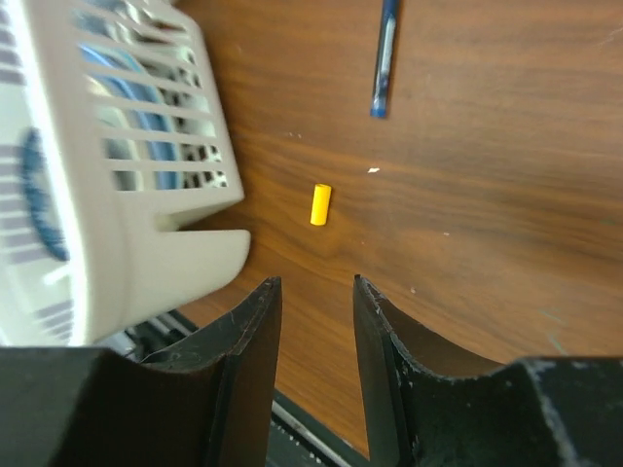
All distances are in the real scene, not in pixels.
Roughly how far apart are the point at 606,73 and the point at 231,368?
0.219m

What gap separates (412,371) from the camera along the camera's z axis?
0.061 metres

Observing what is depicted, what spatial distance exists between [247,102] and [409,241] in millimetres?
191

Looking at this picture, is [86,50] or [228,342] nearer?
[228,342]

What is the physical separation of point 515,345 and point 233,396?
21.0 centimetres

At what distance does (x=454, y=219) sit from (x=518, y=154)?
52 mm

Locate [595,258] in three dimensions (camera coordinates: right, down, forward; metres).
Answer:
(0.144, 0.010, 0.197)

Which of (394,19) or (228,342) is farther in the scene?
(394,19)

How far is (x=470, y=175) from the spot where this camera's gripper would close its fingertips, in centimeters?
13.5

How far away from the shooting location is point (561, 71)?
19.4 centimetres

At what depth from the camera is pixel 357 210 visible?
0.283 m

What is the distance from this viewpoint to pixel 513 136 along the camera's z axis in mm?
213

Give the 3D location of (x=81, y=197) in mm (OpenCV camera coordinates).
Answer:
(-133, -23, 212)

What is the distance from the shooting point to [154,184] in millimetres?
278

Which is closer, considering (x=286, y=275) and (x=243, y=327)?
(x=243, y=327)

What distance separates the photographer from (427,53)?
0.235m

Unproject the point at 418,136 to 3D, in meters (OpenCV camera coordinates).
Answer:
(0.064, -0.066, 0.247)

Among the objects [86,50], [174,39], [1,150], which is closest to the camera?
[86,50]

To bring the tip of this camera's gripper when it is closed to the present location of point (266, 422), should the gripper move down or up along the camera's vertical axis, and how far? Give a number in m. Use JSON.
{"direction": "down", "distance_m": 0.035}

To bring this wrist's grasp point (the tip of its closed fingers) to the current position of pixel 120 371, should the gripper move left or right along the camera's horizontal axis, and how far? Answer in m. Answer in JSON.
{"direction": "left", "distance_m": 0.018}

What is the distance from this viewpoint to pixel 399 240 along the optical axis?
0.871 feet

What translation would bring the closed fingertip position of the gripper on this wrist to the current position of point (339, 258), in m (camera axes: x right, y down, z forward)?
(0.017, -0.003, 0.150)

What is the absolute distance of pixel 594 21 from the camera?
0.602 feet

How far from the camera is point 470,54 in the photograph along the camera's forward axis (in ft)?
0.721

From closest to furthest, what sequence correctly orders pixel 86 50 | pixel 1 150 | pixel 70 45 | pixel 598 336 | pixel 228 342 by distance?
1. pixel 228 342
2. pixel 598 336
3. pixel 70 45
4. pixel 86 50
5. pixel 1 150

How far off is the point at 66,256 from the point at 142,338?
0.183 m

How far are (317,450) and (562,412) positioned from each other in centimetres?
36.4
